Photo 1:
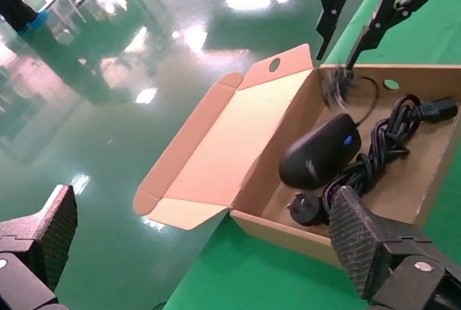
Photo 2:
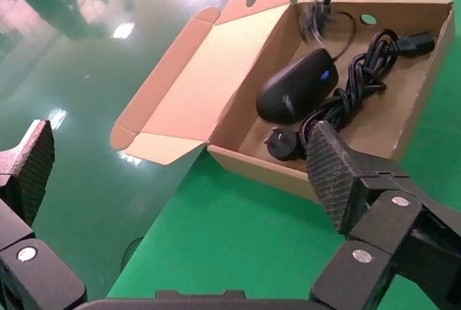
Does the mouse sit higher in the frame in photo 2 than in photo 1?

yes

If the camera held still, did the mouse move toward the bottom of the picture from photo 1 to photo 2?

no

